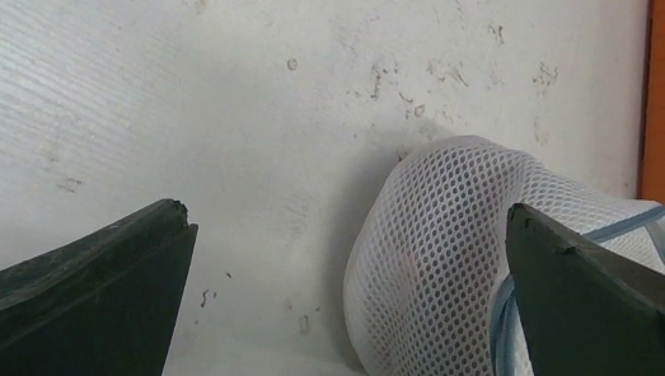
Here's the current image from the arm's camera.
If I'm looking through this camera, how far away is pixel (319, 281)? (in millimetres) Tell me briefly. -> Maybe 318 mm.
Quick check: how far is pixel (319, 281) from pixel (223, 268)? (in millimetres) Answer in a sentence. -> They're about 60 mm apart.
Pixel (416, 257) — depth? (in millimetres) Tell me briefly. -> Roughly 253 mm from the viewpoint.
